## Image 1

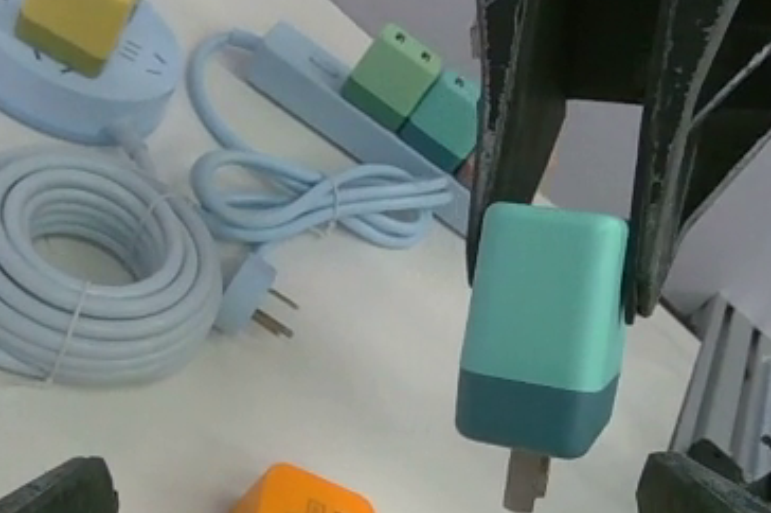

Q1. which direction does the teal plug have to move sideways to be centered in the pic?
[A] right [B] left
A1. B

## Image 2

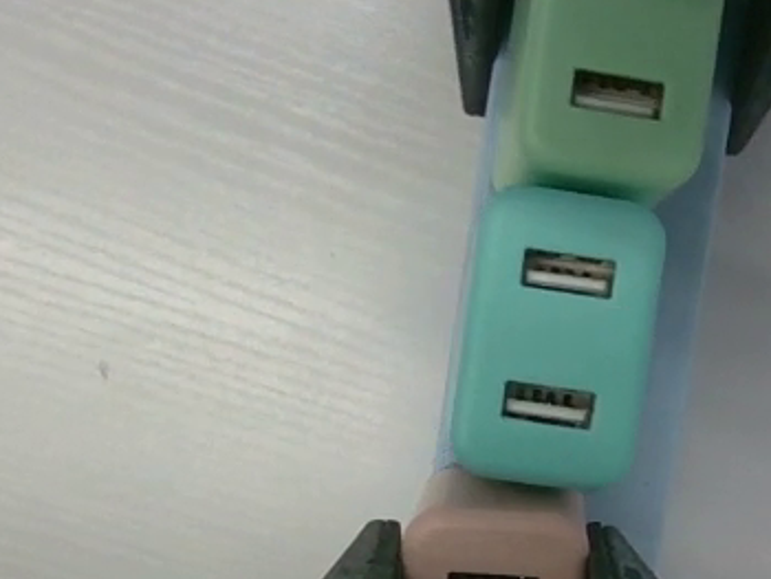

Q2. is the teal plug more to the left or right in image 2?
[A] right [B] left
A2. A

